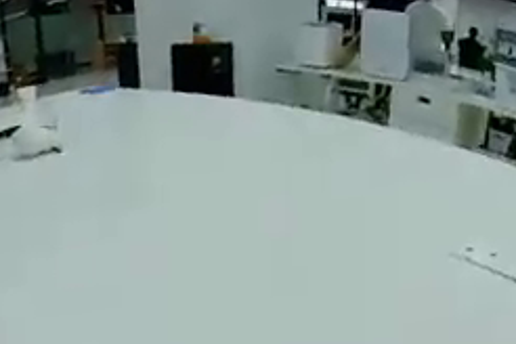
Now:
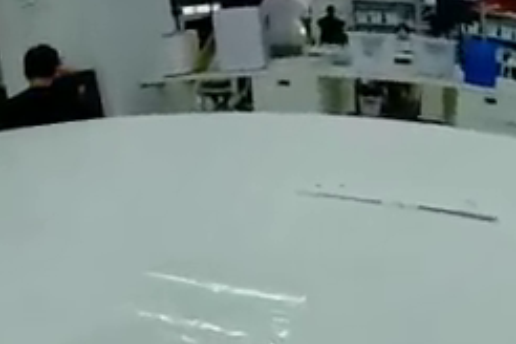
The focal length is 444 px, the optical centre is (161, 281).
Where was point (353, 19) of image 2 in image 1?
[494, 47]
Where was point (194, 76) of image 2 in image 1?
[331, 72]
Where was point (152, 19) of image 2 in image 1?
[296, 5]
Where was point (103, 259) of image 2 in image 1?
[217, 285]
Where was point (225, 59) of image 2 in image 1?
[367, 62]
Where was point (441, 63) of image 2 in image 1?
out of view
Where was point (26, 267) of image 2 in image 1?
[123, 271]
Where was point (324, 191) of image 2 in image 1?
[475, 257]
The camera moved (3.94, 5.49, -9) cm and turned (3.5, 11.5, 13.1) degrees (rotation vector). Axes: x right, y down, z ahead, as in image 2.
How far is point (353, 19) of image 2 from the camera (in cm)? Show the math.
Match in image 1: (494, 47)
Lens distortion: too large to triangulate
Depth by eye ≈ 457.1 cm
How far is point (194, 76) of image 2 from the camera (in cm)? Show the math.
Match in image 1: (331, 72)
Lens distortion: too large to triangulate
Depth by eye ≈ 234.6 cm
